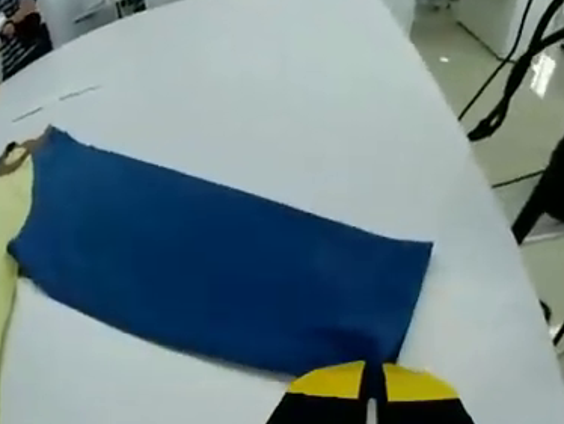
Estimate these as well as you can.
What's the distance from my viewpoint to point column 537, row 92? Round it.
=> 171 cm.
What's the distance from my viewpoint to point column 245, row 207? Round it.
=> 19 cm.
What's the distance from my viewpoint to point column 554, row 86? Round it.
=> 177 cm.
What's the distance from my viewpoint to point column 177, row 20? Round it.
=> 61 cm.
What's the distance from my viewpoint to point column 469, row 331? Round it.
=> 13 cm.
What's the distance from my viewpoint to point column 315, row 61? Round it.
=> 33 cm.
